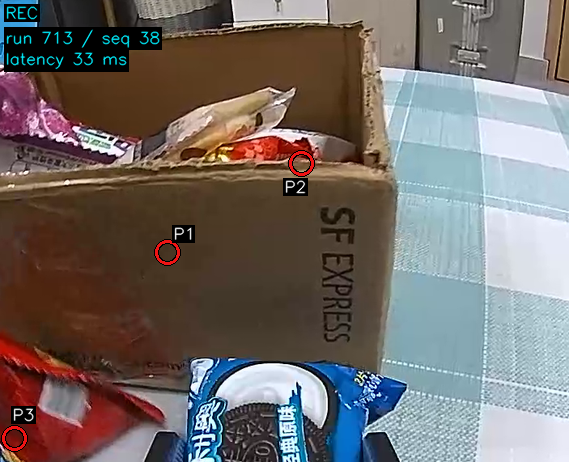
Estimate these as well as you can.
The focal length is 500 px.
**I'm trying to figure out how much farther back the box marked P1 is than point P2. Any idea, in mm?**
roughly 21 millimetres

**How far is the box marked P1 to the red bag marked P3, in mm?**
roughly 88 millimetres

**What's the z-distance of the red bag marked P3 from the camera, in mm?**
roughly 146 millimetres

